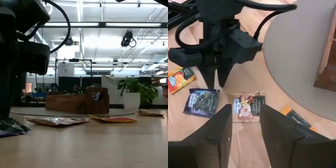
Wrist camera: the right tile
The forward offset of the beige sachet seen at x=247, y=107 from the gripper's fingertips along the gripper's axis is 179 mm.
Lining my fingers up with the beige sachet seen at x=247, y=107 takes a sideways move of 20 mm to the right.
